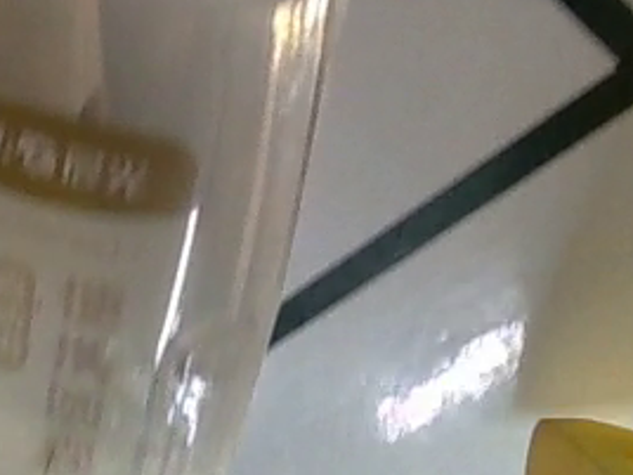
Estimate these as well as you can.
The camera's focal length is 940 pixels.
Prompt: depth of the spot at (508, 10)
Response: 3.1 inches.

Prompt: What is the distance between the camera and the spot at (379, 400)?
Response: 4.3 inches.

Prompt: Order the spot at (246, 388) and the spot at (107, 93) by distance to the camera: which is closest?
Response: The spot at (107, 93).

